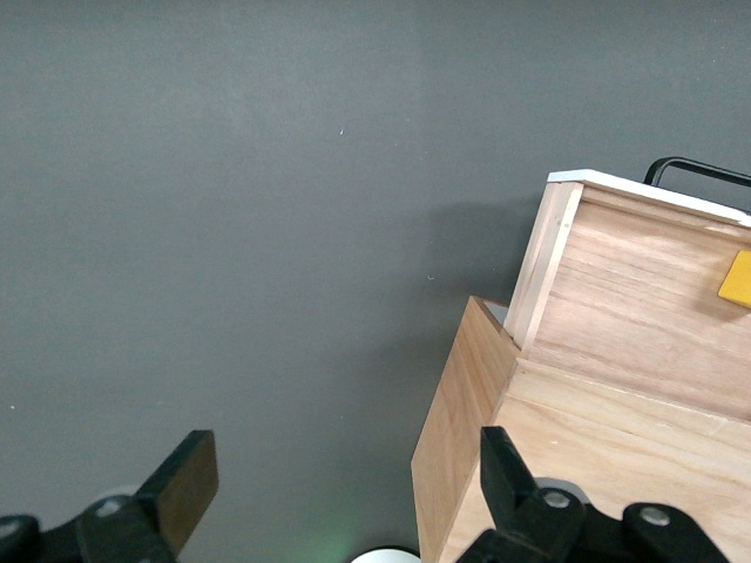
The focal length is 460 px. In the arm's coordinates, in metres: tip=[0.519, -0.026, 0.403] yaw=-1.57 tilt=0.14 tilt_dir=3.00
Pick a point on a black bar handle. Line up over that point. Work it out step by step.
Black bar handle: pixel (682, 163)
Going straight down, the gripper lands at: (377, 261)
Error right in the image: about 0.273 m
Error up in the image: about 0.108 m
Image right, in the arm's axes = (cos(yaw), sin(yaw)) = (cos(-1.57), sin(-1.57)) = (0.001, -1.000)
Image up, in the arm's axes = (-sin(yaw), cos(yaw)) = (1.000, 0.001)
Move = error right * image right + error up * image up = 0.273 * (0.001, -1.000) + 0.108 * (1.000, 0.001) = (0.108, -0.273) m
New position = tip + move = (0.519, -0.026) + (0.108, -0.273) = (0.627, -0.299) m
Length of the move = sqrt(0.108^2 + (-0.273)^2) = 0.294 m
Already lined up (within 0.02 m)? 0.294 >= 0.02, so no
